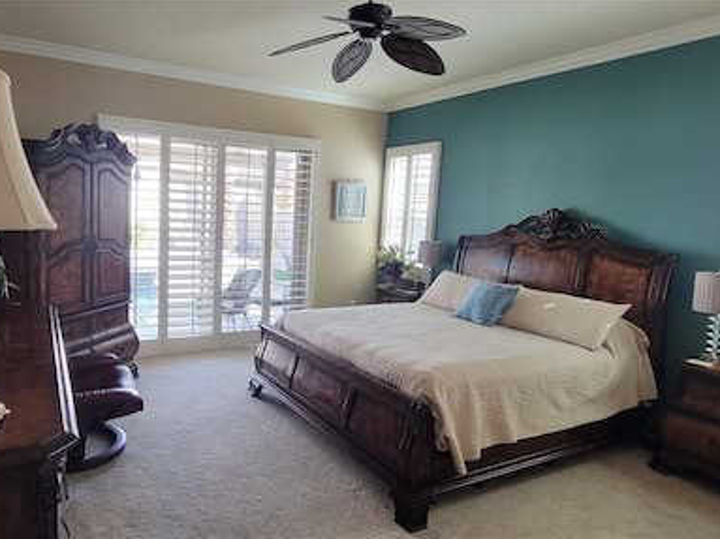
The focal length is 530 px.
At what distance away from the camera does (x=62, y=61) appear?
3.90 m

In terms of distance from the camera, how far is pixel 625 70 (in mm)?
3983

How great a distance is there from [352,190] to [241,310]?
5.75 ft

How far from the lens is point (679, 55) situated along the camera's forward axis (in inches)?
146

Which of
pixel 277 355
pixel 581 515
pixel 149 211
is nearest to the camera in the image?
pixel 581 515

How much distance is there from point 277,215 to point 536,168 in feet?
7.68

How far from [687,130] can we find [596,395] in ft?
5.85

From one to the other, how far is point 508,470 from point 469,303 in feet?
4.64

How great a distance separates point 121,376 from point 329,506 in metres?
1.27

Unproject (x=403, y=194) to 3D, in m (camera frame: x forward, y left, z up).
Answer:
(5.75, -0.42, 0.80)

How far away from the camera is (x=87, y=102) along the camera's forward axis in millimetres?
4047

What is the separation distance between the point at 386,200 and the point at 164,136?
2.52m

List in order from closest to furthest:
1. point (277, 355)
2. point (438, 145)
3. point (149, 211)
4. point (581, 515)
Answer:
point (581, 515)
point (277, 355)
point (149, 211)
point (438, 145)

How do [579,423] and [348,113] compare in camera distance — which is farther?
[348,113]

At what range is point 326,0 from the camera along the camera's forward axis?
10.0ft

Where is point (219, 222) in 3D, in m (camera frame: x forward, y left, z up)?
(4.78, 1.33, 0.44)

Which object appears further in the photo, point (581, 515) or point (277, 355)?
point (277, 355)

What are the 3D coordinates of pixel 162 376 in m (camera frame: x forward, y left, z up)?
(4.07, 1.60, -0.87)

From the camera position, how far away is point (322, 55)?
410cm

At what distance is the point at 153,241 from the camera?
4415 mm

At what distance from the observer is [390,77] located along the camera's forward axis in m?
4.83

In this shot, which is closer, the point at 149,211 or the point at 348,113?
the point at 149,211

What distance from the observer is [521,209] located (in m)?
4.65
